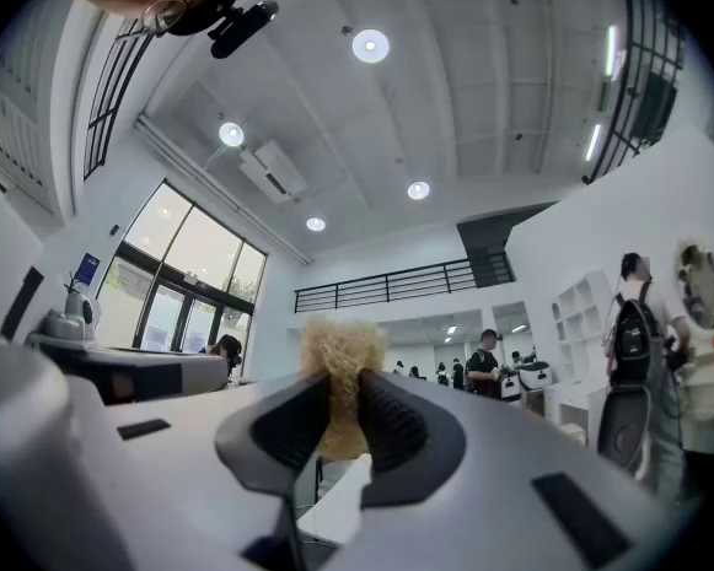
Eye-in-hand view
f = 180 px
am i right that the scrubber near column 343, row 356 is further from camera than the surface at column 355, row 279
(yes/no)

No.

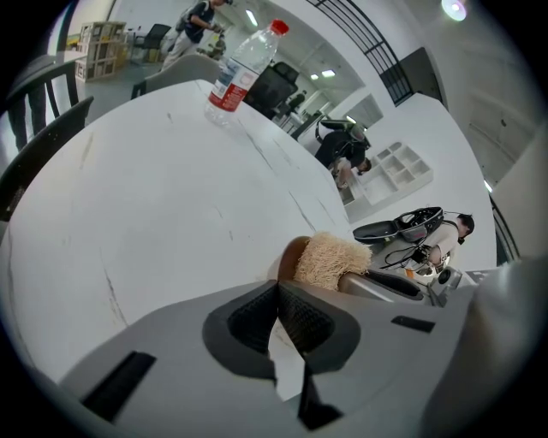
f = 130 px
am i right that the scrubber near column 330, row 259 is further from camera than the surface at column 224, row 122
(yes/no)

No.

